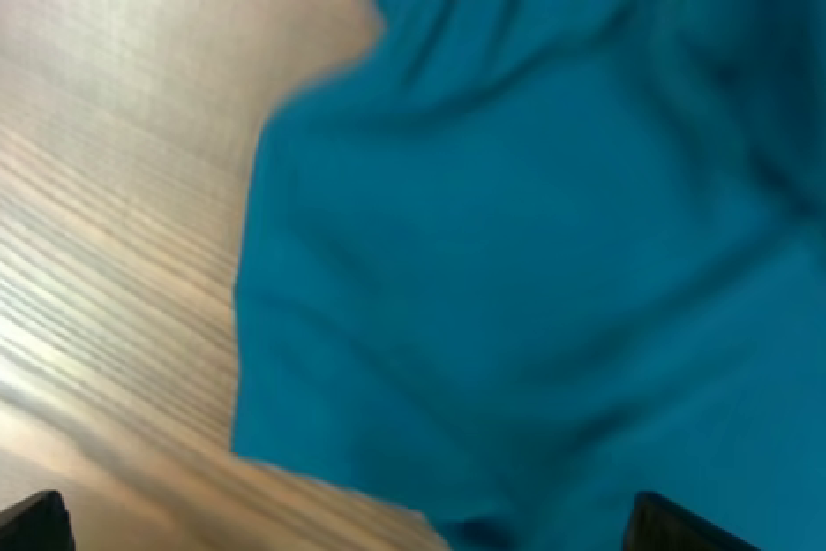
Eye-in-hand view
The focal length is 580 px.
The approach depth from the fingertips to the blue cloth at 576,279 is about 19 cm.
The lateral shift required before the jaws line up with the blue cloth at 576,279 is 11 cm right.
